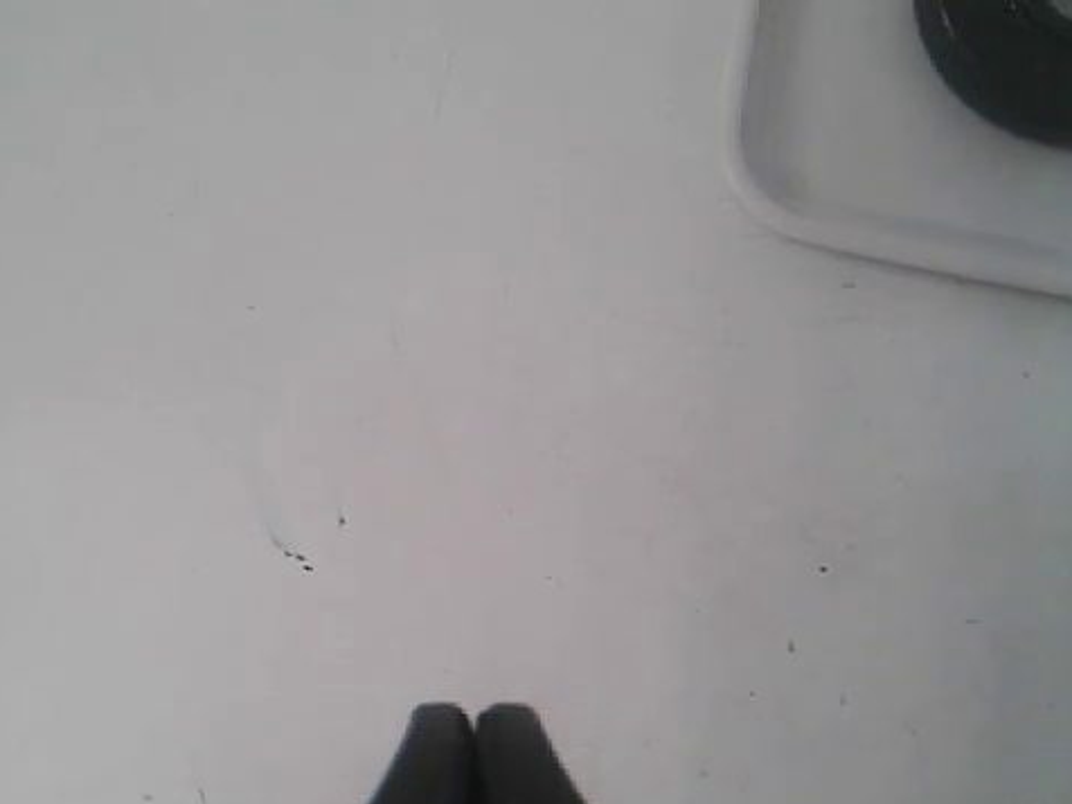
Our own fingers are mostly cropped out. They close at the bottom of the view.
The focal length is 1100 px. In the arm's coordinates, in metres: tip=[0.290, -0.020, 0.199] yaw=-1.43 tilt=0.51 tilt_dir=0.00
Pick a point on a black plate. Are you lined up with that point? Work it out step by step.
Black plate: at (1059, 68)
Where the gripper would land: (407, 706)
Offset right in the image ≈ 0.191 m
Offset up in the image ≈ 0.188 m
Image right, in the arm's axes = (cos(yaw), sin(yaw)) = (cos(-1.43), sin(-1.43)) = (0.140, -0.990)
Image up, in the arm's axes = (-sin(yaw), cos(yaw)) = (0.990, 0.140)
Move = offset right × image right + offset up × image up = 0.191 × (0.140, -0.990) + 0.188 × (0.990, 0.140) = (0.213, -0.163) m
Target = tip + move = (0.290, -0.020) + (0.213, -0.163) = (0.503, -0.183) m
Distance to move = √(0.213² + (-0.163)²) = 0.268 m
Lined up (within 0.02 m)? 0.268 ≥ 0.02, so no
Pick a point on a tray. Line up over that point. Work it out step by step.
Tray: at (868, 192)
Where the gripper would land: (407, 706)
Offset right in the image ≈ 0.139 m
Offset up in the image ≈ 0.155 m
Image right, in the arm's axes = (cos(yaw), sin(yaw)) = (cos(-1.43), sin(-1.43)) = (0.140, -0.990)
Image up, in the arm's axes = (-sin(yaw), cos(yaw)) = (0.990, 0.140)
Move = offset right × image right + offset up × image up = 0.139 × (0.140, -0.990) + 0.155 × (0.990, 0.140) = (0.173, -0.116) m
Target = tip + move = (0.290, -0.020) + (0.173, -0.116) = (0.463, -0.136) m
Distance to move = √(0.173² + (-0.116)²) = 0.208 m
Already lined up (within 0.02 m)? 0.208 ≥ 0.02, so no
